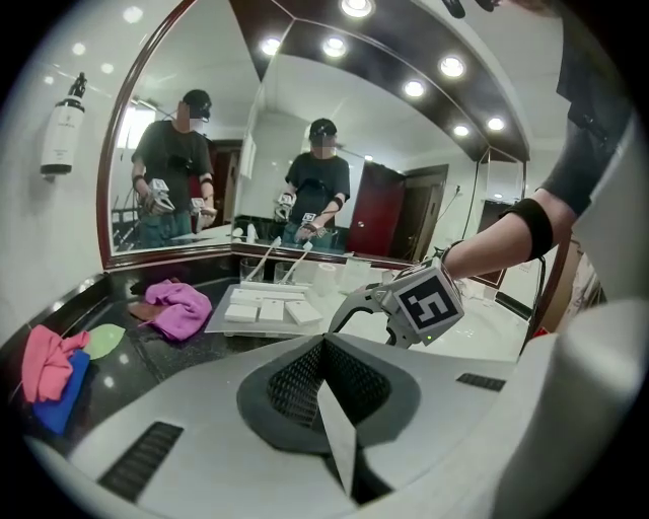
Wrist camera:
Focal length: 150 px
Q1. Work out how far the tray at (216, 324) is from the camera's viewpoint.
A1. Roughly 261 millimeters.

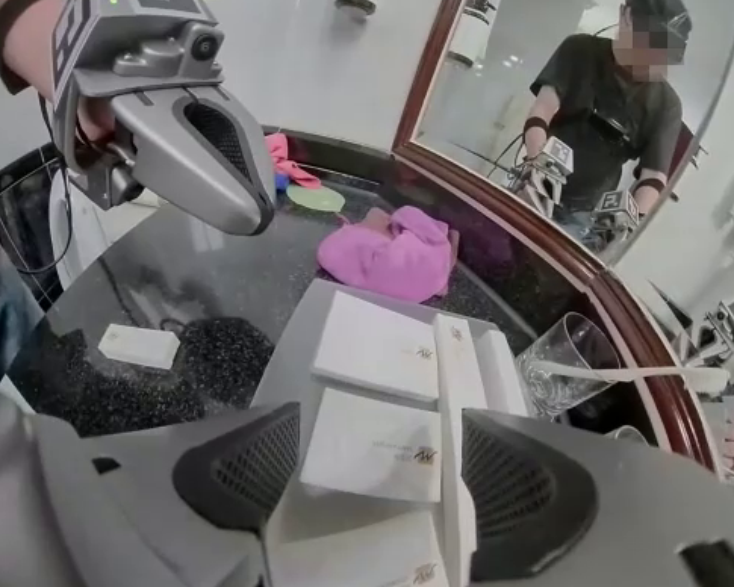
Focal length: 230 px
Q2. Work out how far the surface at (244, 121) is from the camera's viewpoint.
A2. Roughly 121 millimeters.

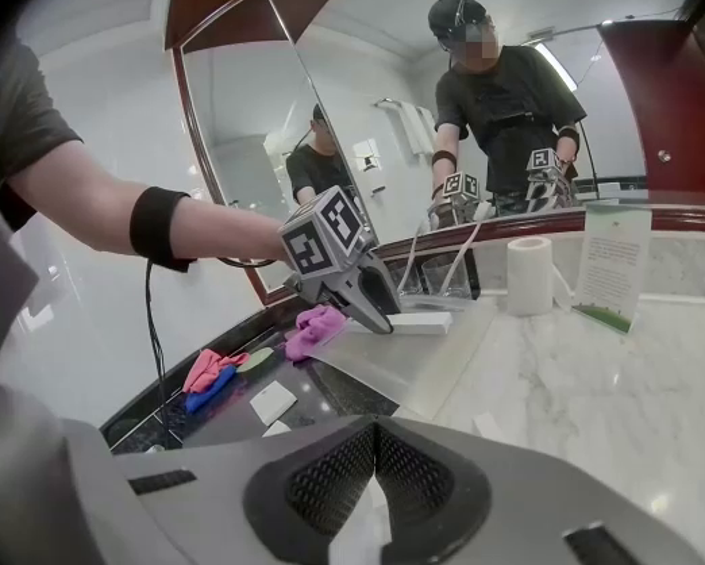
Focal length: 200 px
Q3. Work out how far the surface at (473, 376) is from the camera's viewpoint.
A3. Roughly 194 millimeters.

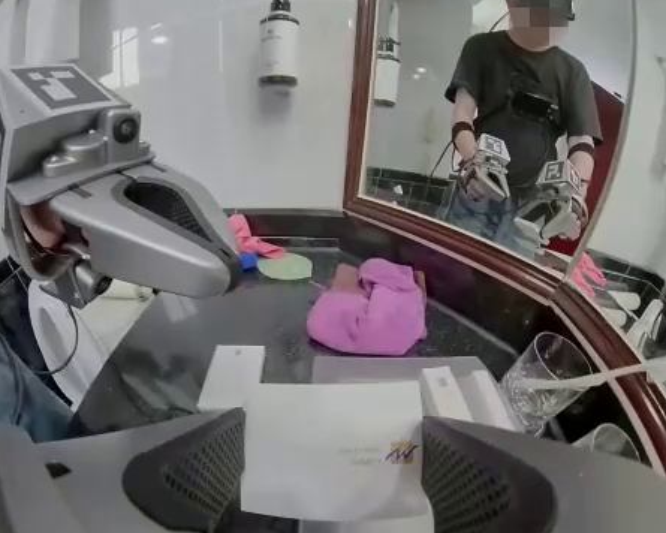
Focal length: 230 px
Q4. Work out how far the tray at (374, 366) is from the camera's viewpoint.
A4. Roughly 217 millimeters.

